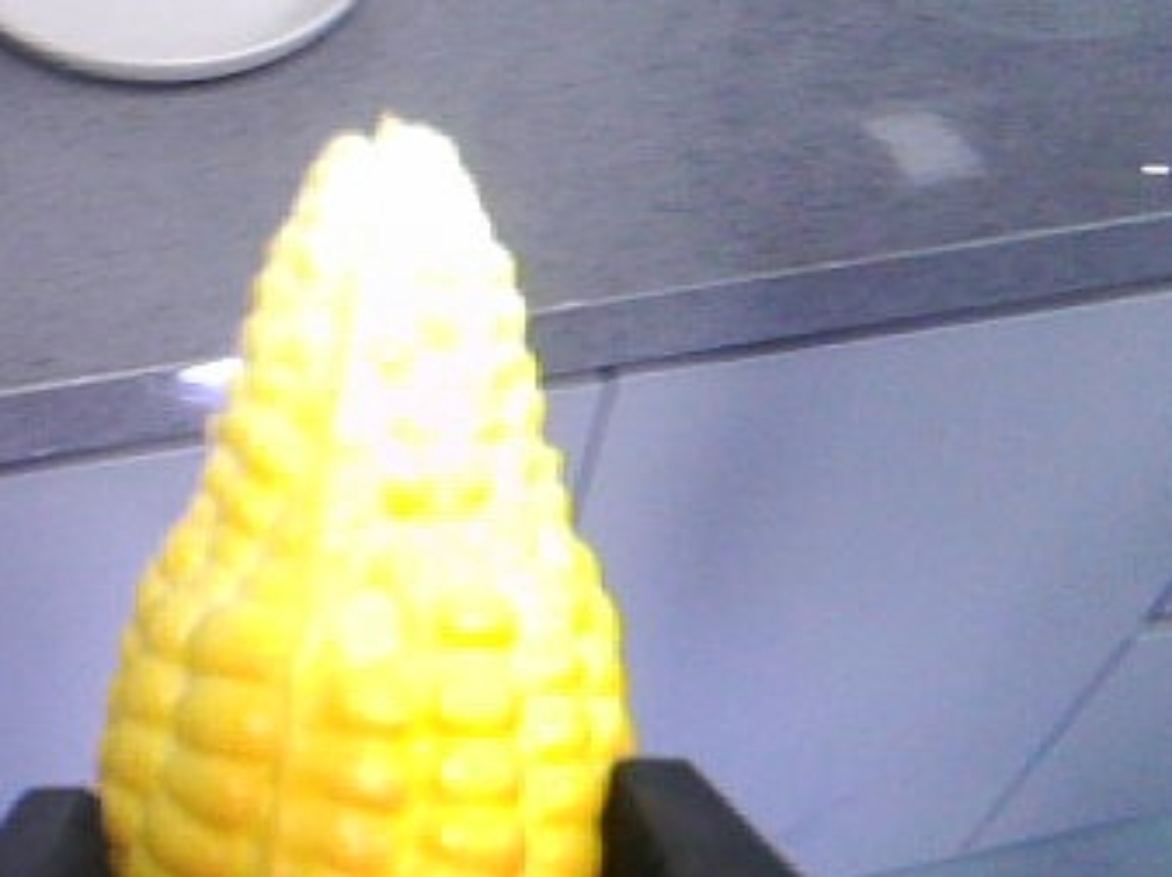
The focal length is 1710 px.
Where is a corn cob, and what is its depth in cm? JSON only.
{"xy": [366, 704], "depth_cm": 10.4}
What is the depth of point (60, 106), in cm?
72.3
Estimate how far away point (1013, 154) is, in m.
0.78
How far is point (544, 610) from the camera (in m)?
0.11
